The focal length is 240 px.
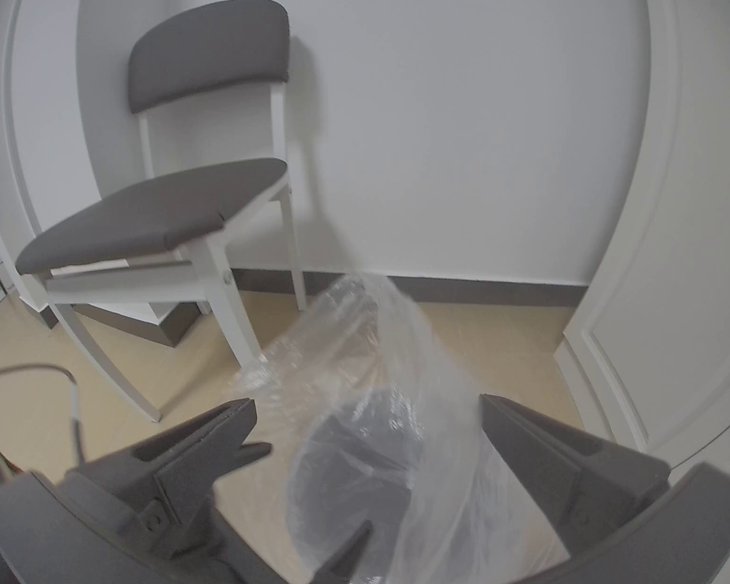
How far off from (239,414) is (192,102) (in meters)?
0.717

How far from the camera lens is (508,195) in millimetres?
523

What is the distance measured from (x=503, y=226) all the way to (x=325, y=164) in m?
0.478

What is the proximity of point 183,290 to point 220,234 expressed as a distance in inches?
2.84

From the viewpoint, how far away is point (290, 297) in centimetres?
77.0

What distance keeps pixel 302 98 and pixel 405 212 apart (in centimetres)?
36.4

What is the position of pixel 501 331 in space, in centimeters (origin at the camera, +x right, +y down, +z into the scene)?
(39.1, 11.7, 64.0)

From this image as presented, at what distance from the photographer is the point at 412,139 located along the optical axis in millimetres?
477

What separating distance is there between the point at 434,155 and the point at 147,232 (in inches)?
21.45

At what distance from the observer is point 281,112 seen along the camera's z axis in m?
0.389

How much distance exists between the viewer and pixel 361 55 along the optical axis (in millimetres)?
373

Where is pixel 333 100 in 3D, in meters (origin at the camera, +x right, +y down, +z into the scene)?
(-0.067, -0.416, 0.438)

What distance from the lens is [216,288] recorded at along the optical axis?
0.700 feet

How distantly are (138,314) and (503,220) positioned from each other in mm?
1022

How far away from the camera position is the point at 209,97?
0.412 metres

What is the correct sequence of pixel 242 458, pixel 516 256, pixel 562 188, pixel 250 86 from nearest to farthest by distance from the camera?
pixel 242 458 → pixel 250 86 → pixel 562 188 → pixel 516 256

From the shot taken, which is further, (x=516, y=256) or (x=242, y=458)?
(x=516, y=256)

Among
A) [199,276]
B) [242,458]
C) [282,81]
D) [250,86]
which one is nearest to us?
[242,458]

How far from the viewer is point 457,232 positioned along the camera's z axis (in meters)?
0.604

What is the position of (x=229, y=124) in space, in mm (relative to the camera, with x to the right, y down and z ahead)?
(-324, -396, 456)

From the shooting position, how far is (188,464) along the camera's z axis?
0.157 feet

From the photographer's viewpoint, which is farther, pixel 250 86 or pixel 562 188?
pixel 562 188

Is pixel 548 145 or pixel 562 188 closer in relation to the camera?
pixel 548 145
